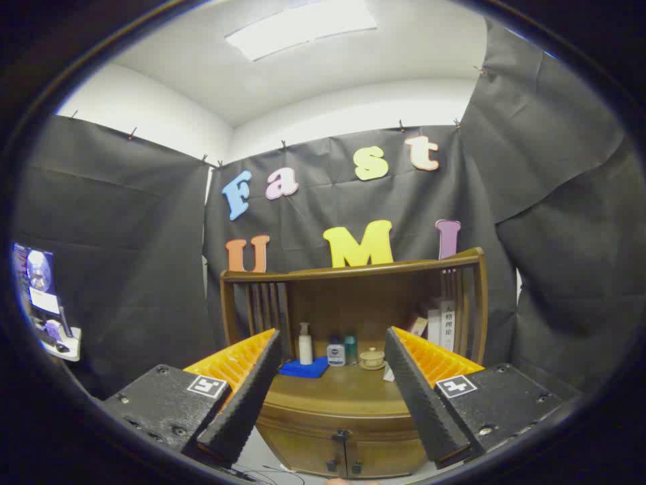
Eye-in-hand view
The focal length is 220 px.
- the blue lid at pixel (334, 341) camera range: 26 inches
- spatial distance the low round pot at pixel (371, 359) to the blue lid at pixel (334, 341): 6 inches
- front-most of the table at pixel (345, 385), the slatted wooden hutch at pixel (352, 269): The slatted wooden hutch
- the low round pot at pixel (371, 359) depth value: 22 inches
- farther item, the white pump bottle at pixel (305, 343) vs pixel (278, 143): Pixel (278, 143)
